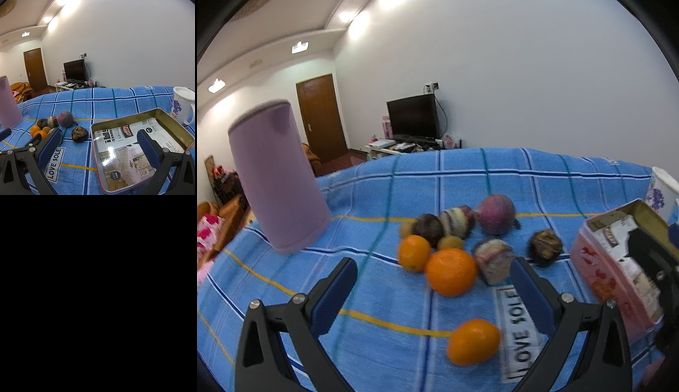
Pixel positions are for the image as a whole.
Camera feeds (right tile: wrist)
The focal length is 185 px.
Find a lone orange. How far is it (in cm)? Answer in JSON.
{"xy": [473, 341], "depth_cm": 10.1}
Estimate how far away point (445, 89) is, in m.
1.447
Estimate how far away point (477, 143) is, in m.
1.502
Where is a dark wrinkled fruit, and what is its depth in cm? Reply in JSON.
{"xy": [546, 247], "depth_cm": 16.6}
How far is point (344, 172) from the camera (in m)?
0.345
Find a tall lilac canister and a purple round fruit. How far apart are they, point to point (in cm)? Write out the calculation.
Tall lilac canister: pixel (277, 178), depth: about 18.7 cm
Purple round fruit: pixel (496, 214), depth: about 20.2 cm
Gap across the image: about 29.3 cm
Depth gap = 20.2 - 18.7 = 1.5 cm
Total distance = sqrt(gap across the image^2 + depth gap^2) = sqrt(29.3^2 + 1.5^2) = 29.3 cm
